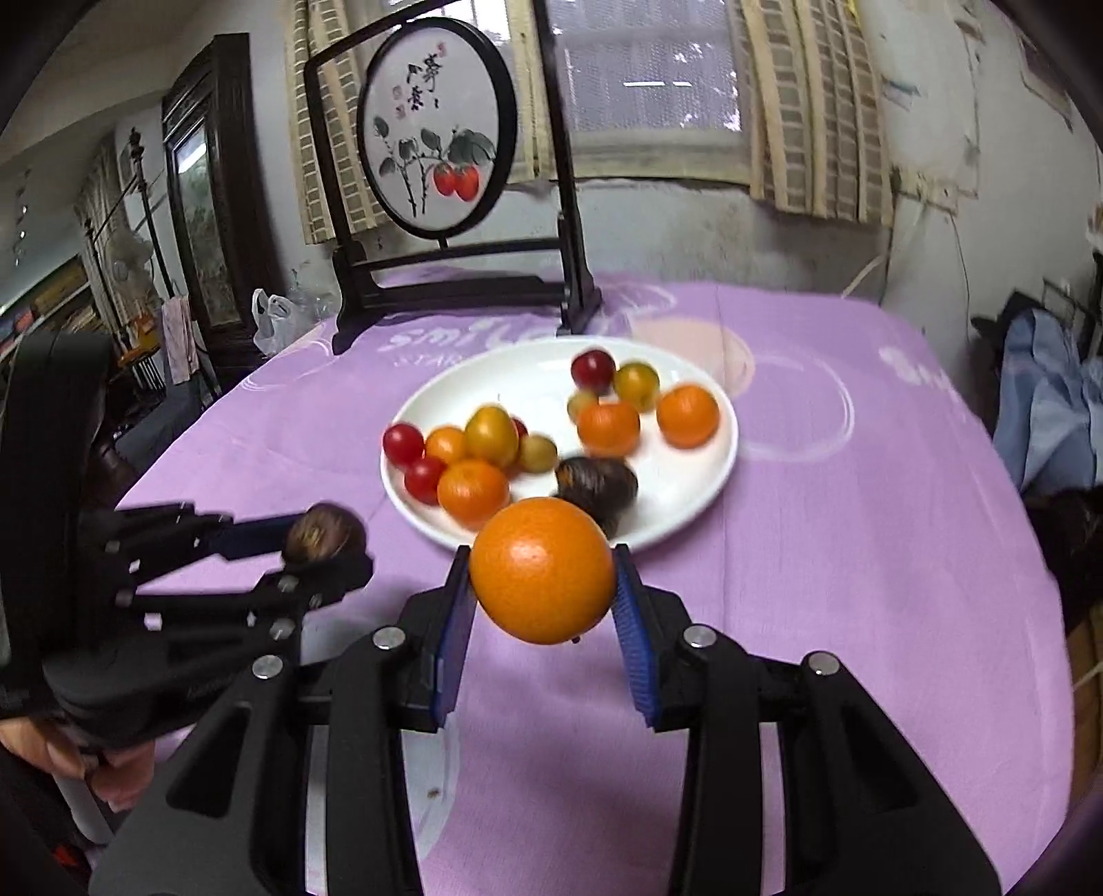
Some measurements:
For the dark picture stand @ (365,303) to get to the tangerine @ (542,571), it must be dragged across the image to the right.
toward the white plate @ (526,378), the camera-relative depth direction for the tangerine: farther
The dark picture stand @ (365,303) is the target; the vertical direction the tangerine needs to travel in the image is up.
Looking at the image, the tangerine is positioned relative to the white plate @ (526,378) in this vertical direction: down.
